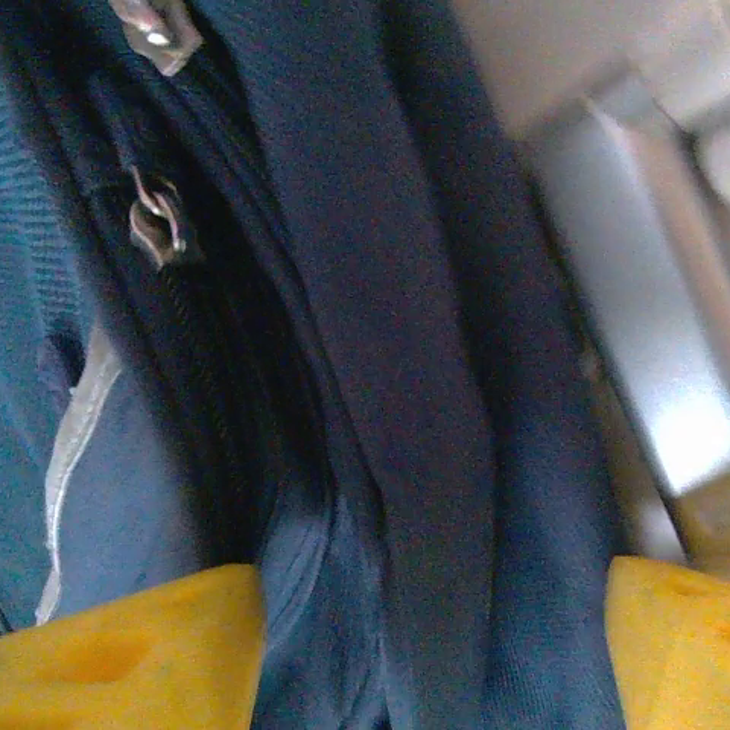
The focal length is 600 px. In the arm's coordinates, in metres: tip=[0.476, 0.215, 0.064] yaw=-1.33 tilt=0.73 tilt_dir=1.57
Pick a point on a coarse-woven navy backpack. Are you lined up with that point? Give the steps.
Coarse-woven navy backpack: pixel (253, 323)
Spot straight below the gripper: (481, 555)
Error right in the image: about -0.039 m
Error up in the image: about 0.038 m
Image right, in the arm's axes = (cos(yaw), sin(yaw)) = (cos(-1.33), sin(-1.33)) = (0.238, -0.971)
Image up, in the arm's axes = (-sin(yaw), cos(yaw)) = (0.971, 0.238)
Move = error right * image right + error up * image up = -0.039 * (0.238, -0.971) + 0.038 * (0.971, 0.238) = (0.028, 0.047) m
New position = tip + move = (0.476, 0.215) + (0.028, 0.047) = (0.504, 0.262) m
Distance to move = sqrt(0.028^2 + 0.047^2) = 0.055 m
Lined up (within 0.02 m)? 0.055 >= 0.02, so no
